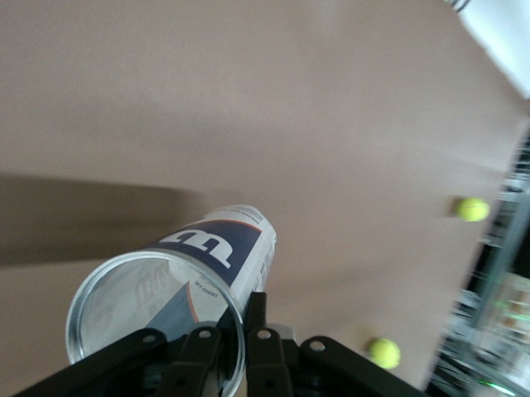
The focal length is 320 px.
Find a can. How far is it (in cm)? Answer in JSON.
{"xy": [174, 284], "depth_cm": 19.9}
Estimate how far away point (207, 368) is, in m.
0.091
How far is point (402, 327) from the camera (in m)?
0.943
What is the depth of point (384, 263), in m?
0.726
